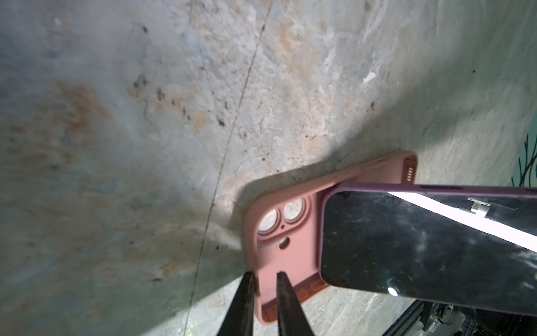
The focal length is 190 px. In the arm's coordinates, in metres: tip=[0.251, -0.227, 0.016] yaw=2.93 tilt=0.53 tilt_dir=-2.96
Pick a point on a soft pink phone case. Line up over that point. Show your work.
Soft pink phone case: pixel (291, 257)
Going straight down, the gripper lands at: (255, 271)
Offset right in the image ≈ 0.024 m
Offset up in the image ≈ -0.002 m
Image right, in the arm's axes = (cos(yaw), sin(yaw)) = (cos(2.93), sin(2.93)) = (-0.978, 0.210)
Image up, in the arm's axes = (-sin(yaw), cos(yaw)) = (-0.210, -0.978)
Move = offset right × image right + offset up × image up = 0.024 × (-0.978, 0.210) + (-0.002) × (-0.210, -0.978) = (-0.023, 0.007) m
New position = tip + move = (0.251, -0.227) + (-0.023, 0.007) = (0.228, -0.220) m
Length of the move = √((-0.023)² + 0.007²) = 0.024 m
Lined up to begin with (within 0.02 m)? 0.024 ≥ 0.02, so no
